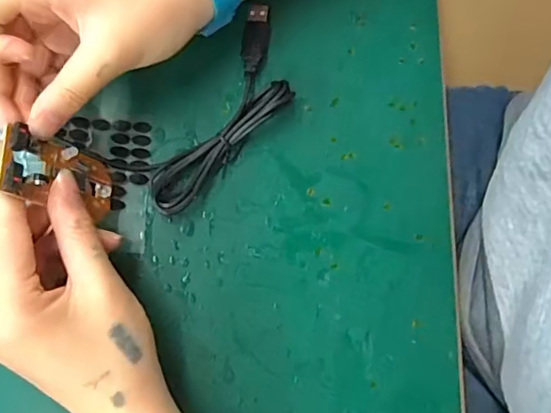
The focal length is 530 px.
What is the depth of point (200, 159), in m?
0.301
